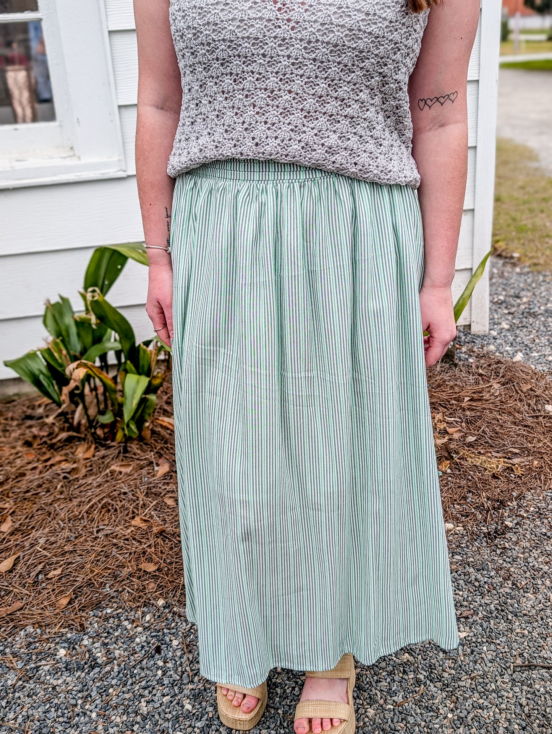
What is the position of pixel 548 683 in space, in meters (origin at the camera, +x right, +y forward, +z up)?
(0.67, 1.63, -0.78)

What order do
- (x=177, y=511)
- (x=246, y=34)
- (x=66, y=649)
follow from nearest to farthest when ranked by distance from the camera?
(x=246, y=34)
(x=66, y=649)
(x=177, y=511)

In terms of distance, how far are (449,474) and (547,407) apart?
63 centimetres

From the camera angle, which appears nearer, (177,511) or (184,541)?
(184,541)

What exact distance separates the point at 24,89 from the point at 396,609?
107 inches

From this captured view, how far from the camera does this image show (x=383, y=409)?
1.29 meters

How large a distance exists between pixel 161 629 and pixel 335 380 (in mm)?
1053

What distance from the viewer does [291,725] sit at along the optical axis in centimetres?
158

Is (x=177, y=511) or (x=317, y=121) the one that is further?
(x=177, y=511)

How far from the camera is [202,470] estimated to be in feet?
4.52

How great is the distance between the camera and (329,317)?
1229mm

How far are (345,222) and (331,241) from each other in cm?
4

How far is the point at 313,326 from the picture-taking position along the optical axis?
4.08ft

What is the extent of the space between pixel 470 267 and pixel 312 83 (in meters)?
2.13

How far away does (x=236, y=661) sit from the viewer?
142 centimetres

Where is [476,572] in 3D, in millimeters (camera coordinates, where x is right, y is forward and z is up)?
(607, 2008, -622)

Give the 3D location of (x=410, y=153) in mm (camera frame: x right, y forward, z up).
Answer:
(259, 1279, 412)

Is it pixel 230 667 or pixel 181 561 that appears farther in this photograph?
pixel 181 561

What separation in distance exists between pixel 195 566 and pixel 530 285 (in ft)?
10.4

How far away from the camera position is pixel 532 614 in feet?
6.05

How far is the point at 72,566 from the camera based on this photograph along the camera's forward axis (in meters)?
2.11

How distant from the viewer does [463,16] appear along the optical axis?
1169 millimetres

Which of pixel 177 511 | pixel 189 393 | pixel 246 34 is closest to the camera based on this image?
pixel 246 34
